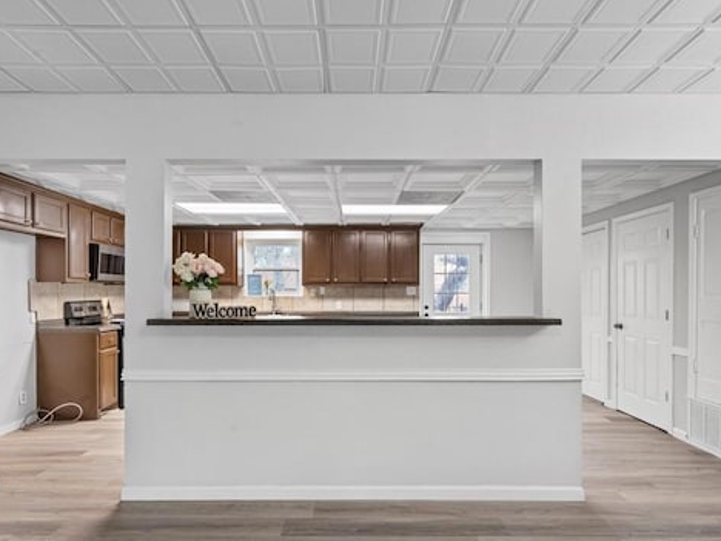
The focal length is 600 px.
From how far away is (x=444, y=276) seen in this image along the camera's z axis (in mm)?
9078

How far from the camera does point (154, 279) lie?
3.50 metres

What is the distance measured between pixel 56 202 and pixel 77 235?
0.48m

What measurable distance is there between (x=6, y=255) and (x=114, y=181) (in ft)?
4.04

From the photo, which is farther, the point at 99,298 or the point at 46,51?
the point at 99,298

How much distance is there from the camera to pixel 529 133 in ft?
11.7

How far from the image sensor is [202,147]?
11.6ft

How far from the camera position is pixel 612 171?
16.1 ft

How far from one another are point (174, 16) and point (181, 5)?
102 mm

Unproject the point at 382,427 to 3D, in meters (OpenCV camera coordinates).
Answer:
(0.13, 0.93, 3.51)

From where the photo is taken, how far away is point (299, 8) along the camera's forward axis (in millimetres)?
2497

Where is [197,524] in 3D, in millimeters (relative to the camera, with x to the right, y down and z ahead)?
(-850, 1330, 3061)

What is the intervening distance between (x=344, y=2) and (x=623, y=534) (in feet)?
9.33

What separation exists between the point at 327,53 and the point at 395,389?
189 centimetres

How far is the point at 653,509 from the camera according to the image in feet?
11.0

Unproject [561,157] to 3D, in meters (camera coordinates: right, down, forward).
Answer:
(1.19, -0.67, 3.57)

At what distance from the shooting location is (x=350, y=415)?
3.51 m

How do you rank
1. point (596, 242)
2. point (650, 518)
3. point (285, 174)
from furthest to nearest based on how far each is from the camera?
point (596, 242) → point (285, 174) → point (650, 518)

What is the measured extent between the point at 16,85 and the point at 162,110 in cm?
79

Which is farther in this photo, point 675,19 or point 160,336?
point 160,336

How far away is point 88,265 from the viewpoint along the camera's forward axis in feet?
20.4

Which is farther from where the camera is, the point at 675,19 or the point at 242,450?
the point at 242,450

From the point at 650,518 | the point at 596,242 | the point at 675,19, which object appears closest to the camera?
the point at 675,19
